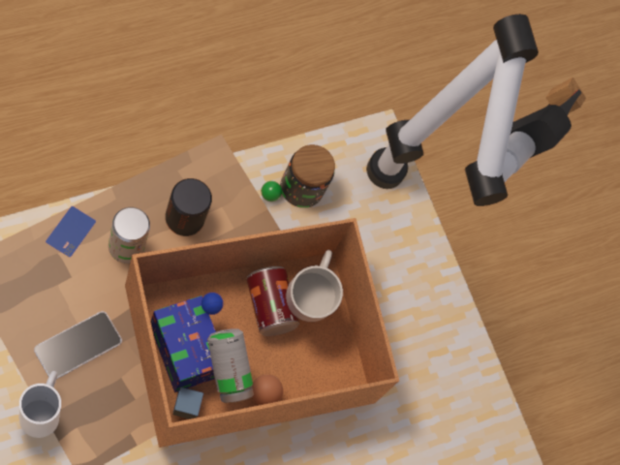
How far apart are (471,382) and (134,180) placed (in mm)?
728

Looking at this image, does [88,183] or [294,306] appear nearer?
[294,306]

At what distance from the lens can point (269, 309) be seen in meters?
2.394

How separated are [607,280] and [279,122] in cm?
99.6

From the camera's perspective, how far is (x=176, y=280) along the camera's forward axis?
245.2 centimetres

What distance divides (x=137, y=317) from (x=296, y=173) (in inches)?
15.31

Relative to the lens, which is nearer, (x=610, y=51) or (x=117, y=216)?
(x=117, y=216)

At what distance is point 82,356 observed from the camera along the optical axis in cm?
236.4

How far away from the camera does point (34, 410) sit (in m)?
2.319

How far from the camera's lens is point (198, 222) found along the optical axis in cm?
242.6

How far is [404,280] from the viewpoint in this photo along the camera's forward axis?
2546mm

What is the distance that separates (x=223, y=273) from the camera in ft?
8.117

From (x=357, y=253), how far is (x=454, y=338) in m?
0.284

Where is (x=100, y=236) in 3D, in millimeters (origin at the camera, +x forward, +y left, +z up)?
(2454, 381, -8)

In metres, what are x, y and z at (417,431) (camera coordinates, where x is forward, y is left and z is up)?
(2.449, -0.194, -0.361)

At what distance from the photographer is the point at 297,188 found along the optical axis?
2476mm

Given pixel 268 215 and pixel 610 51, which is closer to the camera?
pixel 268 215
